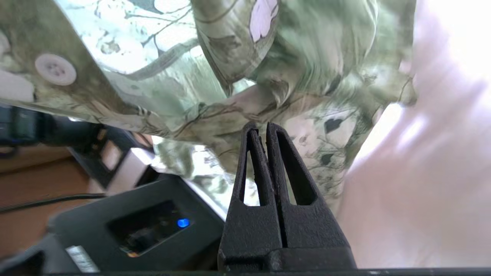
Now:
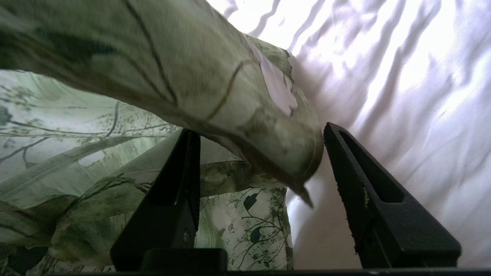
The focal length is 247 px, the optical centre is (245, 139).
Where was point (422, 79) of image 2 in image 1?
out of view
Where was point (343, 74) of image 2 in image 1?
out of view
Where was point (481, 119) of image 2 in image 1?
out of view
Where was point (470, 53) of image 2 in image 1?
out of view
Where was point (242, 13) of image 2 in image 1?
out of view
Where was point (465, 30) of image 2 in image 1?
out of view
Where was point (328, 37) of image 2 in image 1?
out of view
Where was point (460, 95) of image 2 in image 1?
out of view
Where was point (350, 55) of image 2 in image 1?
out of view
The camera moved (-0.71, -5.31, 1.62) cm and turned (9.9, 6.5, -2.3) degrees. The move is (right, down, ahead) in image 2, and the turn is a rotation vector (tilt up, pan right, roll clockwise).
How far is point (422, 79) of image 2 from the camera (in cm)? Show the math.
Same point in image 1: out of view, so can't triangulate
Estimated depth ≈ 27.2 cm
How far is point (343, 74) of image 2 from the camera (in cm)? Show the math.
Same point in image 1: out of view, so can't triangulate
Estimated depth ≈ 30.3 cm
